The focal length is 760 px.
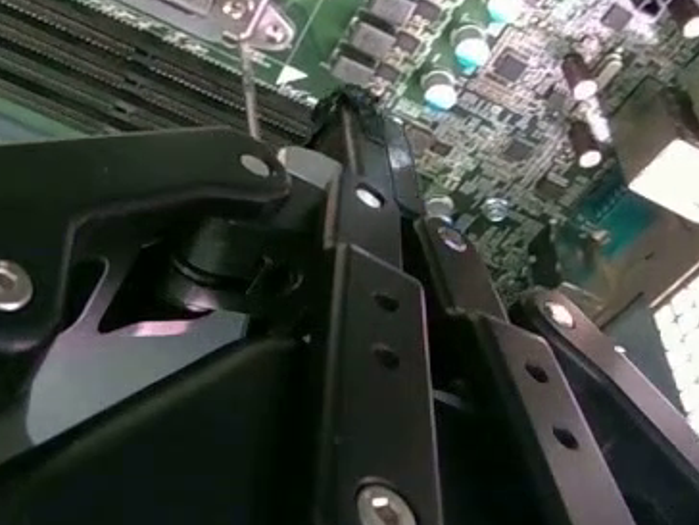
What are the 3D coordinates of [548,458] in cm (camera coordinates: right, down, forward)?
(2.1, 2.0, 8.4)

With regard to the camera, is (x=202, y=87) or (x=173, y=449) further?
(x=202, y=87)

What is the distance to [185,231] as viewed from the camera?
0.348ft

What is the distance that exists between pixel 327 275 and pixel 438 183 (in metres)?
0.14

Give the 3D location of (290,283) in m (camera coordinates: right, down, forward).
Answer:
(-0.009, 0.003, 0.110)

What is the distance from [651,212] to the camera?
0.705 ft

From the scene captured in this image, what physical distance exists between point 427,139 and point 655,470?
0.418ft

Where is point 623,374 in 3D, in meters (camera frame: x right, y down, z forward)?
(0.041, 0.016, 0.118)

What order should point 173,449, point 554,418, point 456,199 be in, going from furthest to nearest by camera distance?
point 456,199 > point 554,418 > point 173,449

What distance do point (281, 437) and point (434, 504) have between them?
0.056 feet

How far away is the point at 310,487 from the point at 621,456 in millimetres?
60

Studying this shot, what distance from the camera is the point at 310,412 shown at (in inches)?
3.03

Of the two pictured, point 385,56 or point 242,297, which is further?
point 385,56

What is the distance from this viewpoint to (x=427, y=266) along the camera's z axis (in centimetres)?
12.0

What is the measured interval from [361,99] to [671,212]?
100mm

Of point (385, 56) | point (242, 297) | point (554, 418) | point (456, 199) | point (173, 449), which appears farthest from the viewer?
point (456, 199)

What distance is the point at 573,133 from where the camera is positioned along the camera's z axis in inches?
8.31

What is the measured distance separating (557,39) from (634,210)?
0.06 m

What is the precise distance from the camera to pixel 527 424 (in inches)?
3.46

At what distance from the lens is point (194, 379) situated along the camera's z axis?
0.264 feet

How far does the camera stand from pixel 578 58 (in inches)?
7.67

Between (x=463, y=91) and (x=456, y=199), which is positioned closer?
(x=463, y=91)

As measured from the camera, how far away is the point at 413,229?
12.8 cm
